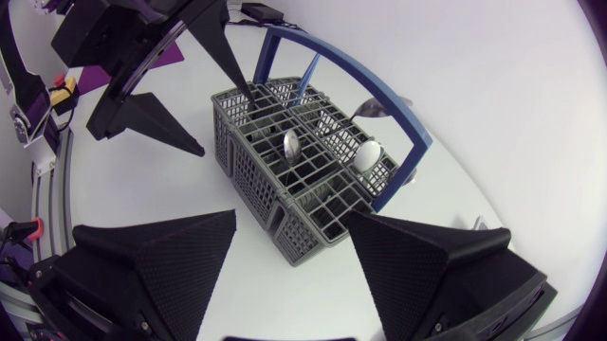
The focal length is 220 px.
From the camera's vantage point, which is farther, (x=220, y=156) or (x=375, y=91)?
(x=220, y=156)

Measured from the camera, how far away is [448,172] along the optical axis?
47.8 cm

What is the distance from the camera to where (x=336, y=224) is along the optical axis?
0.177 meters

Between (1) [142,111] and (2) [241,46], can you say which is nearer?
(1) [142,111]

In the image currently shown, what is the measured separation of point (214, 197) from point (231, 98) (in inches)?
5.51

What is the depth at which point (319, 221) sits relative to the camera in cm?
18.5

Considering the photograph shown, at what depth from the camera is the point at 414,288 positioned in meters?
0.050

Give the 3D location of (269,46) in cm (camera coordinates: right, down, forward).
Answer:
(-3.0, -13.4, 23.0)

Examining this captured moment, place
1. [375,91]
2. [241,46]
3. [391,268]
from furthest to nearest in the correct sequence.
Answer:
[241,46], [375,91], [391,268]

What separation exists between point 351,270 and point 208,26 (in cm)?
32.0

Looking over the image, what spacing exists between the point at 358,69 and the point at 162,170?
304mm

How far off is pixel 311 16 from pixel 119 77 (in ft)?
3.018

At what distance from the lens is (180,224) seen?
2.51 inches

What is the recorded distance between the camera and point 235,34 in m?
0.684

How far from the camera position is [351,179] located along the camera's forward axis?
211 mm

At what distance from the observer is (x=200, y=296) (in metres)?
0.066

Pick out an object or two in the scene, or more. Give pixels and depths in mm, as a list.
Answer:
- cutlery basket (295, 180): 203 mm

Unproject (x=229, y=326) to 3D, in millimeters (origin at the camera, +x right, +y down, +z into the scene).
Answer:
(-76, 195, 188)
